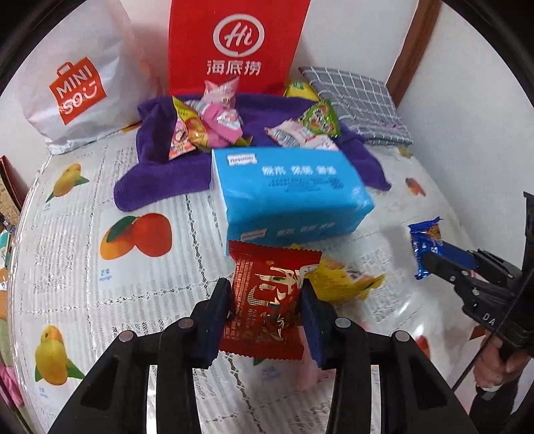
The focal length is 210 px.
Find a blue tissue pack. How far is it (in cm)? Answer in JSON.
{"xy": [273, 196], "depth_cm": 16.1}
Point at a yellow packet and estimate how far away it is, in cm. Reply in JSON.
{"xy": [301, 89], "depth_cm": 36.4}
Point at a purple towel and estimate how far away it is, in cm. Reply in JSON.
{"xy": [158, 178], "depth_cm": 18.5}
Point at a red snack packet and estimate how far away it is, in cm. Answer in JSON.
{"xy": [269, 274], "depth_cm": 11.0}
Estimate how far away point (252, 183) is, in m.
0.16
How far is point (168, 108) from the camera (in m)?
0.27
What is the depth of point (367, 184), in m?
0.29
